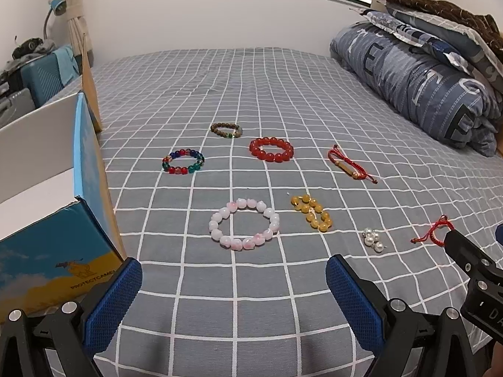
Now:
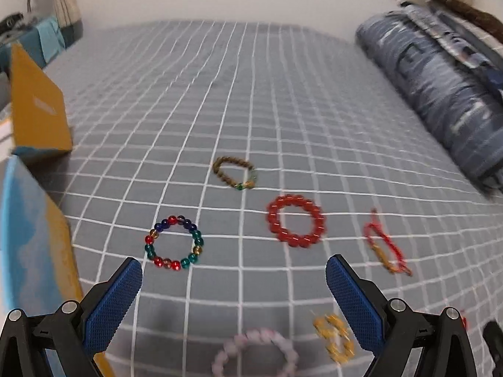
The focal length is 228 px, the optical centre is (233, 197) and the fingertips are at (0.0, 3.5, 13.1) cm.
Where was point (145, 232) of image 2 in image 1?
[163, 158]
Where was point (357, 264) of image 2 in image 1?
[323, 171]
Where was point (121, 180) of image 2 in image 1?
[144, 139]
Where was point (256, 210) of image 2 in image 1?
[241, 146]
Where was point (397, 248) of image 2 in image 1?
[359, 166]
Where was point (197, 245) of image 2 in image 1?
[200, 160]
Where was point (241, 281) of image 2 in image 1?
[231, 177]
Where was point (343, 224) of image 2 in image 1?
[310, 152]
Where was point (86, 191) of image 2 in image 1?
[117, 146]
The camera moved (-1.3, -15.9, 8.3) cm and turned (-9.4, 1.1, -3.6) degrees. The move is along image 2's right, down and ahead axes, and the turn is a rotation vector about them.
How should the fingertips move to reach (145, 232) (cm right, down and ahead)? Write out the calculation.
In image 1: (163, 158)
Lens distortion: small
Corrected for the turn = (163, 158) rotated by (9.4, -1.1, 3.6) degrees = (159, 113)
Disparity in y = 113 − 232 = -119 px
Pixels from centre = 113 − 197 = -84 px
Depth = (focal length × move down − pixels from centre × move ahead) / disparity = (228 × (-15.9) − (-84) × 8.3) / (-119) = (-3625.2 − (-697.2)) / (-119) = -2928 / (-119) = 24.6 cm
Right of the camera ≈ -10.1 cm
Down from the camera ≈ 4.0 cm
From the fingertips = (right, down, depth) − fingertips = (-10.1, 4.0, 24.6) − (0.0, 3.5, 13.1) = (-10.1, 0.5, 11.5) cm
If I closed now, would that point be between the fingertips? no
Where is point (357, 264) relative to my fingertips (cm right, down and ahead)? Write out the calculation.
In image 1: (323, 171)
Lens distortion: too large to triangulate
Estimated depth ≈ 22.7 cm
Right of the camera ≈ 14.4 cm
Down from the camera ≈ 7.7 cm
From the fingertips = (right, down, depth) − fingertips = (14.4, 7.7, 22.7) − (0.0, 3.5, 13.1) = (14.4, 4.2, 9.6) cm
If I closed now, would that point be between the fingertips? no
